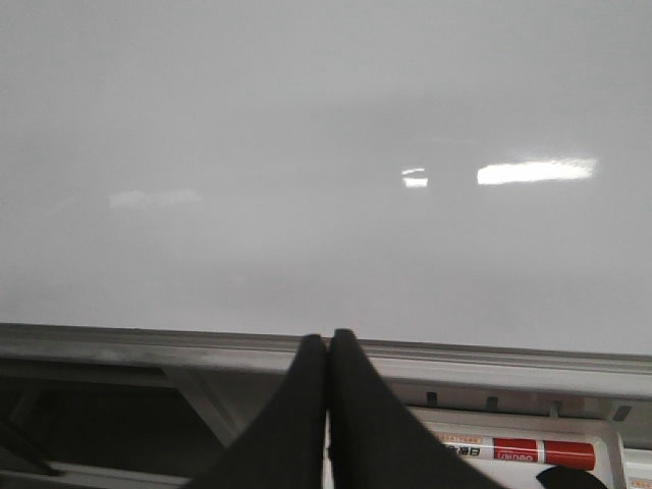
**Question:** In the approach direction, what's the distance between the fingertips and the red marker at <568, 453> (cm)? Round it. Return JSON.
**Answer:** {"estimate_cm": 16}

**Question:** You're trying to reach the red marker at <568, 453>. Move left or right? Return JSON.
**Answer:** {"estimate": "right"}

